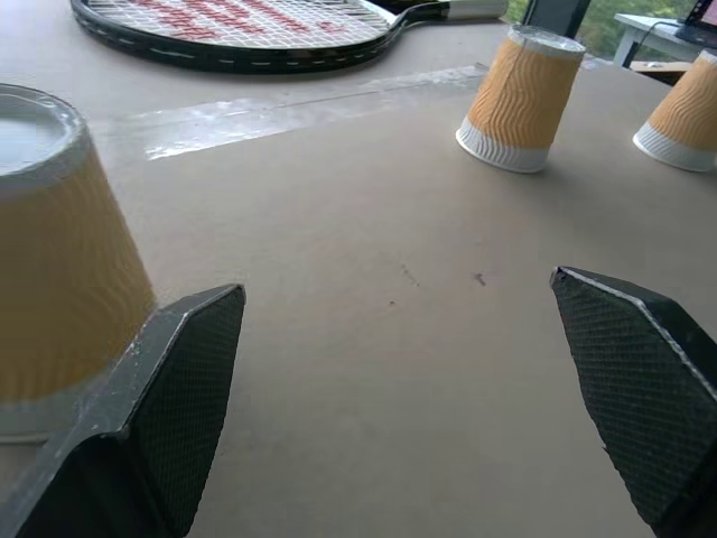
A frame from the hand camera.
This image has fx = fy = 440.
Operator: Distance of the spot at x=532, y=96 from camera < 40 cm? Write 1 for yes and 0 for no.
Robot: 1
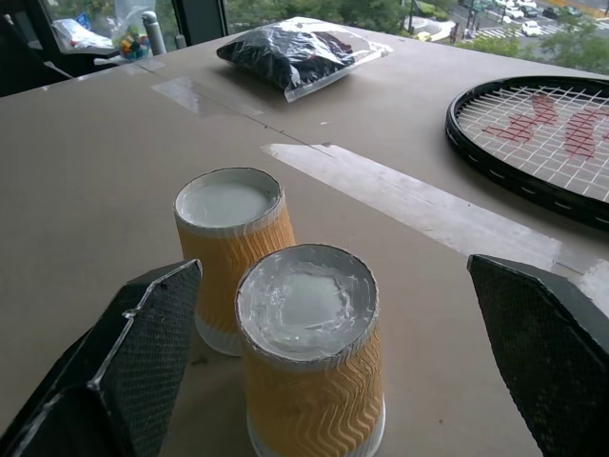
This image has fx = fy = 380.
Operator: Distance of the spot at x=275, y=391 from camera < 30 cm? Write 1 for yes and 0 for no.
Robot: 1
